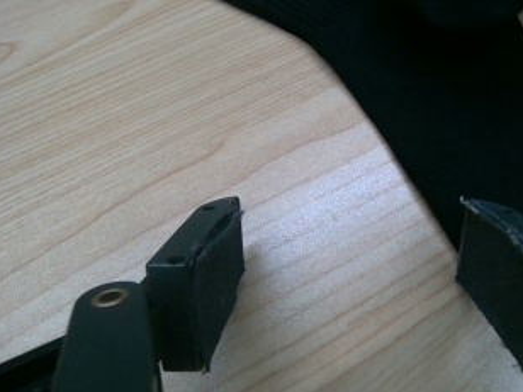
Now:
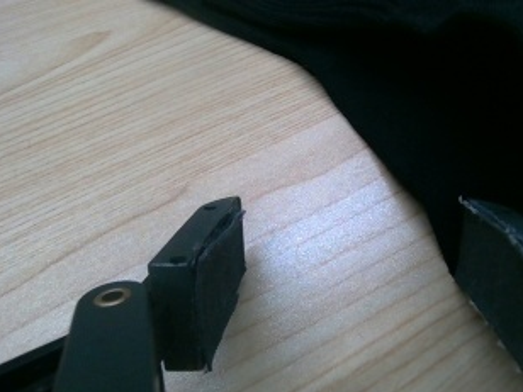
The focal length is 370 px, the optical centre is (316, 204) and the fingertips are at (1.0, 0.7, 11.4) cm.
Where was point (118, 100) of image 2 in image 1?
[149, 65]
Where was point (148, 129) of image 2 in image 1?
[181, 91]
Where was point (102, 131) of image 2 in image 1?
[137, 94]
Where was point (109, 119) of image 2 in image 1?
[142, 83]
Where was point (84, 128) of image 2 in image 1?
[118, 91]
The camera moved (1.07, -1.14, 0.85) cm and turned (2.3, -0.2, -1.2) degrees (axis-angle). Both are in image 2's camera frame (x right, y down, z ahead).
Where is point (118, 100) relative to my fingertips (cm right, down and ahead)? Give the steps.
Match in image 1: (149, 65)
Lens distortion: small
With the camera's turn undone = (149, 65) rotated by (-2.3, 0.2, 1.2) degrees = (156, 79)
Shift in x = 156 - 118 = 38 px
Pixels from centre = 156 - 316 = -160 px
Depth = (focal length * move right - pixels from centre * move ahead) / shift = (370 * 1.07 - (-160) * 0.85) / 38 = (395.9 - (-136)) / 38 = 531.9 / 38 = 14.0 cm
Right of the camera = (x - centre x) * depth / focal length = (118 - 316) * 14.0 / 370 = -7.5 cm
Down from the camera = (y - centre y) * depth / focal length = (100 - 204) * 14.0 / 370 = -3.9 cm
From the fingertips = (right, down, depth) - fingertips = (-7.5, -3.9, 14.0) - (1.0, 0.7, 11.4) = (-8.5, -4.6, 2.6) cm
Between the fingers? no
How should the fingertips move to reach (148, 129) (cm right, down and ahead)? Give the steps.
Match in image 1: (181, 91)
Lens distortion: small
With the camera's turn undone = (181, 91) rotated by (-2.3, 0.2, 1.2) degrees = (186, 104)
Shift in x = 186 - 148 = 38 px
Pixels from centre = 186 - 316 = -130 px
Depth = (focal length * move right - pixels from centre * move ahead) / shift = (370 * 1.07 - (-130) * 0.85) / 38 = (395.9 - (-110.5)) / 38 = 506.4 / 38 = 13.3 cm
Right of the camera = (x - centre x) * depth / focal length = (148 - 316) * 13.3 / 370 = -6.0 cm
Down from the camera = (y - centre y) * depth / focal length = (129 - 204) * 13.3 / 370 = -2.7 cm
From the fingertips = (right, down, depth) - fingertips = (-6.0, -2.7, 13.3) - (1.0, 0.7, 11.4) = (-7.0, -3.4, 1.9) cm
Between the fingers? no
